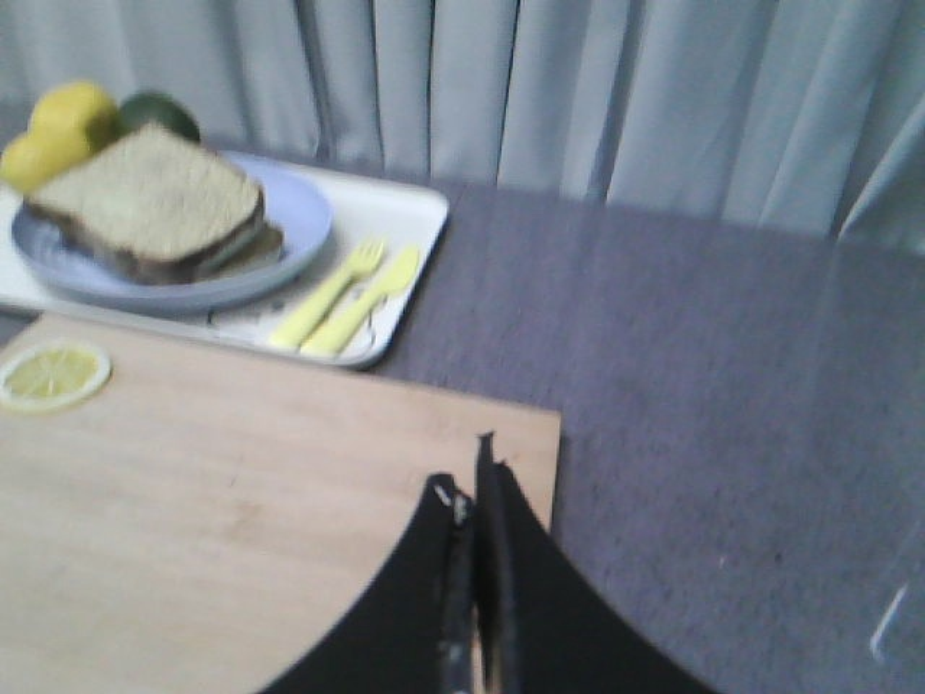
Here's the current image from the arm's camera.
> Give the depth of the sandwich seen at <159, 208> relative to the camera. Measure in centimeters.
49.8 cm.
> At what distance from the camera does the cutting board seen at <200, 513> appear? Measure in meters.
0.334 m.
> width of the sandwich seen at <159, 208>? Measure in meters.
0.154 m.
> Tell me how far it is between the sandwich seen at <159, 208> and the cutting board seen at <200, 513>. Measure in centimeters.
25.1 cm.
